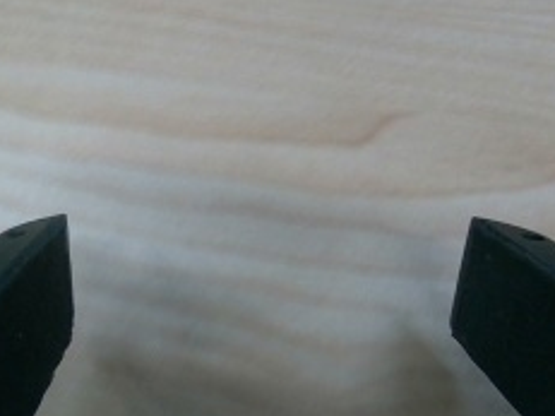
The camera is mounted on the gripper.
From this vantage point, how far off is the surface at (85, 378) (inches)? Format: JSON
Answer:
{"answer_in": 4.1}
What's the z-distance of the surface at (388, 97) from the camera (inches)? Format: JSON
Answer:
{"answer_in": 5.8}
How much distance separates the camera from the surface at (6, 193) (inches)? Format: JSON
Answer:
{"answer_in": 4.9}
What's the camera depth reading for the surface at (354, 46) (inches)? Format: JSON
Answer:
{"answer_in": 6.2}
